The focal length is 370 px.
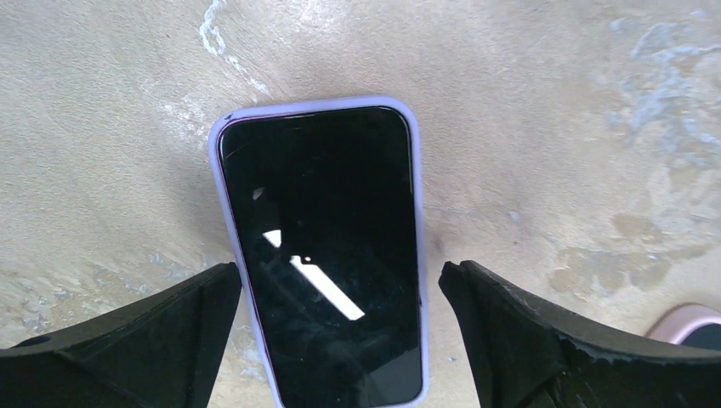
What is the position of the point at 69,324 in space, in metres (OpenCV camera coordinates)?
(-0.139, 0.055, 0.170)

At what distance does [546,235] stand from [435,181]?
58 millimetres

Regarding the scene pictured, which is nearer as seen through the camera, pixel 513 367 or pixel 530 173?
pixel 513 367

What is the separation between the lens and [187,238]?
0.15 m

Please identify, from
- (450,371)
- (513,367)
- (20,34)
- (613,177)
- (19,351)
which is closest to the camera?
(19,351)

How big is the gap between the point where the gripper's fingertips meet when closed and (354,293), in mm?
14

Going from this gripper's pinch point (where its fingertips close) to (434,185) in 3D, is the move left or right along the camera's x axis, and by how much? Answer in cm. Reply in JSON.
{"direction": "right", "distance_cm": 3.6}

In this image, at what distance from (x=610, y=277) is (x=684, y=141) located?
6.6cm

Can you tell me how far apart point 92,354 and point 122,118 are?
0.10m

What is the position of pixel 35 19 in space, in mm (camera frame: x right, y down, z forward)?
(-113, -64, 124)

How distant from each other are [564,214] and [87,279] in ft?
0.70

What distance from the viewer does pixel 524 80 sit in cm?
13.7

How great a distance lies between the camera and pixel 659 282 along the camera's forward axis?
0.17 metres

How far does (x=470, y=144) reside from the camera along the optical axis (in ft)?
0.47

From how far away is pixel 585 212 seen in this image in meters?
0.16

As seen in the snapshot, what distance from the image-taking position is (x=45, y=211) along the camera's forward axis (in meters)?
0.15

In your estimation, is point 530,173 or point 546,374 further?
point 530,173

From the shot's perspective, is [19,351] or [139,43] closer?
[19,351]

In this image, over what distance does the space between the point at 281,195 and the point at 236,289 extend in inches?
1.67

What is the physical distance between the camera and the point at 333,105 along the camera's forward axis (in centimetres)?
13.3

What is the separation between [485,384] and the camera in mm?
115

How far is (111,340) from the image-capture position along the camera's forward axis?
0.243 feet

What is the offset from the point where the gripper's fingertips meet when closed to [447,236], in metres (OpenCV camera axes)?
(0.043, -0.012, 0.012)

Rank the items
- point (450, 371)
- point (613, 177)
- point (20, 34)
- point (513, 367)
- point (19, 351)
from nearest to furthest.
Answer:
point (19, 351)
point (513, 367)
point (20, 34)
point (613, 177)
point (450, 371)

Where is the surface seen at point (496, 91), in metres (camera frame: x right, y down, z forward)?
(0.049, -0.044, 0.138)

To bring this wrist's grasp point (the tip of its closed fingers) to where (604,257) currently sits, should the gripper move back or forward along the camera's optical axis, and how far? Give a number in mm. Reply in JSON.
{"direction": "forward", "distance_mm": 19}

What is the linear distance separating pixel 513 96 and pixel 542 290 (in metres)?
0.09
